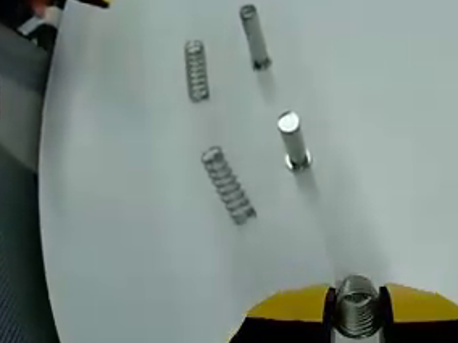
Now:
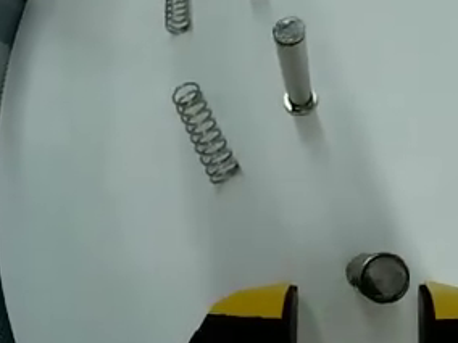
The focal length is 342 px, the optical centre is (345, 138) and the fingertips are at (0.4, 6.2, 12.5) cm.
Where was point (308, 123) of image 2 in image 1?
[306, 177]
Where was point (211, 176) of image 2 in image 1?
[233, 218]
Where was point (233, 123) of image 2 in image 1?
[248, 176]
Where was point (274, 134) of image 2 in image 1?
[281, 184]
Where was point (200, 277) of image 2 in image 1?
[227, 295]
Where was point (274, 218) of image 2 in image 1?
[282, 249]
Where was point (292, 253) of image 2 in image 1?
[296, 275]
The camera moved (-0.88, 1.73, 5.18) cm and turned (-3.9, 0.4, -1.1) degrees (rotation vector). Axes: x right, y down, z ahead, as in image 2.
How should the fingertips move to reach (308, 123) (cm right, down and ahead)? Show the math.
In image 1: (306, 177)
Lens distortion: small
Without the rotation = (306, 177) rotated by (3.9, -0.4, 1.1) degrees = (303, 153)
Disparity in y = 153 − 123 = 30 px
Pixels from centre = 153 − 138 = 15 px
Depth = (focal length × move down − pixels from centre × move ahead) / disparity = (342 × 1.73 − 15 × 5.18) / 30 = (591.66 − 77.7) / 30 = 513.96 / 30 = 17.1 cm
Right of the camera = (x − centre x) × depth / focal length = (308 − 345) × 17.1 / 342 = -1.9 cm
Down from the camera = (y − centre y) × depth / focal length = (123 − 138) × 17.1 / 342 = -0.8 cm
Offset = (right, down, depth) − fingertips = (-1.9, -0.8, 17.1) − (0.4, 6.2, 12.5) = (-2.3, -7.0, 4.6) cm
Would closing now pinch that exact spot? no
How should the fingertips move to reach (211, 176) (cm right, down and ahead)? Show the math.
In image 1: (233, 218)
Lens distortion: too large to triangulate
Depth ≈ 15.1 cm
Right of the camera ≈ -6.3 cm
Down from the camera ≈ 1.8 cm
Offset = (right, down, depth) − fingertips = (-6.3, 1.8, 15.1) − (0.4, 6.2, 12.5) = (-6.7, -4.4, 2.6) cm
Would closing now pinch that exact spot? no
